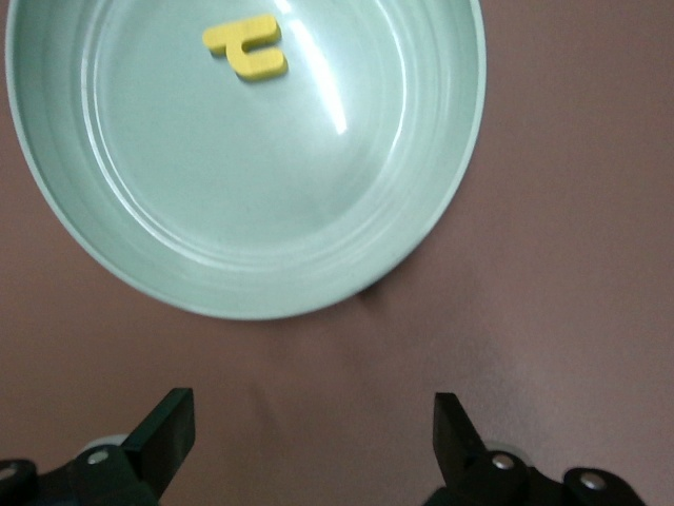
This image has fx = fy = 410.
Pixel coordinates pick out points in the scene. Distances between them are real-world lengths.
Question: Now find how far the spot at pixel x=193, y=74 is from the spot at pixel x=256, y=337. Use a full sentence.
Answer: The spot at pixel x=256, y=337 and the spot at pixel x=193, y=74 are 13.0 cm apart.

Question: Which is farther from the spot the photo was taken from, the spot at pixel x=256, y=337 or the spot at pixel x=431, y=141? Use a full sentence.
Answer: In this photo, of the spot at pixel x=256, y=337 and the spot at pixel x=431, y=141, the more distant one is the spot at pixel x=256, y=337.

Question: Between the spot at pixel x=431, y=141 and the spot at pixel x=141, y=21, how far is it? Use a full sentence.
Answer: From the spot at pixel x=141, y=21 to the spot at pixel x=431, y=141 it is 14.2 cm.

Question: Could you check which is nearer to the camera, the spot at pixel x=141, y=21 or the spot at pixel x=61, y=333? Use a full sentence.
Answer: Measured from the camera, the closer of the spot at pixel x=141, y=21 and the spot at pixel x=61, y=333 is the spot at pixel x=141, y=21.

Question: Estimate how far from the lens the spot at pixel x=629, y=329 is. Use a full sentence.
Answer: The spot at pixel x=629, y=329 is at a depth of 19.7 cm.

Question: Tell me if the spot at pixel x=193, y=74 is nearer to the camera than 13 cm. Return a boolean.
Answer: False

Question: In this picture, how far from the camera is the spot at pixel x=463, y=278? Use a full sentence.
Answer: Relative to the camera, the spot at pixel x=463, y=278 sits at a depth of 19.9 cm.

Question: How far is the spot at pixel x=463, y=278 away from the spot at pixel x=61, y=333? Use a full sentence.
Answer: The spot at pixel x=61, y=333 lies at a distance from the spot at pixel x=463, y=278 of about 21.2 cm.

